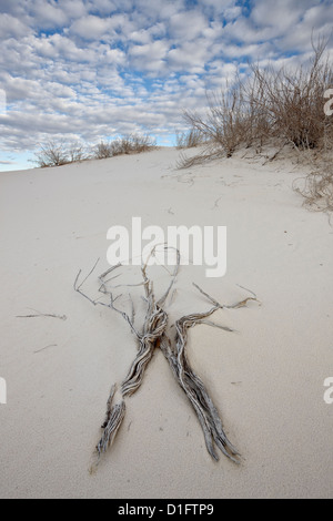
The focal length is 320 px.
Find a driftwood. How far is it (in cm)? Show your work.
Position in the image: (172, 357)
Opposite edges: (119, 264), (214, 459)
Size in pixels = sqrt((214 - 119)**2 + (459 - 264)**2) = 217 px
True size ~ 85.0 cm
Distance from the camera = focal length * true size / size in pixels = 320 * 85.0 / 217 = 125.3 cm
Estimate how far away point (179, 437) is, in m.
1.078
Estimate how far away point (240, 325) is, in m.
1.476
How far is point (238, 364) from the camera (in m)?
1.299
